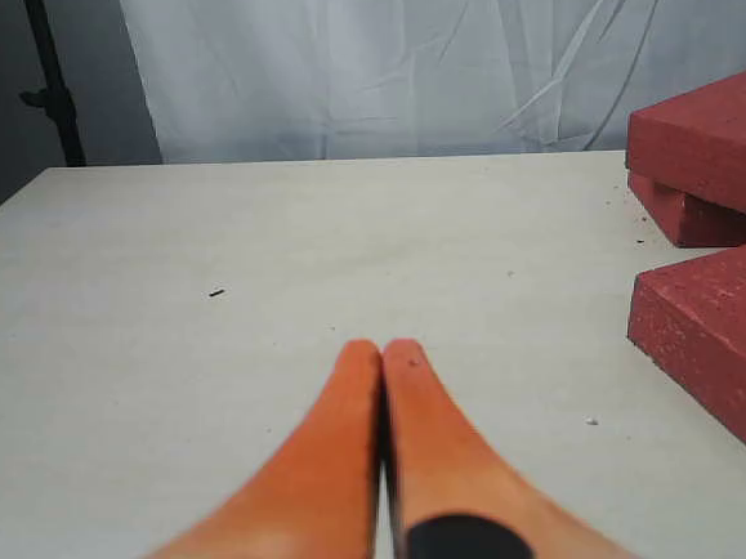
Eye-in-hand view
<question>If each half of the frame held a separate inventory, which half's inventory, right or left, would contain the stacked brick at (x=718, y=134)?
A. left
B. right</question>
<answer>B.</answer>
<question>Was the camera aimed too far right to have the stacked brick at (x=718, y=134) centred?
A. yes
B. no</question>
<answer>B.</answer>
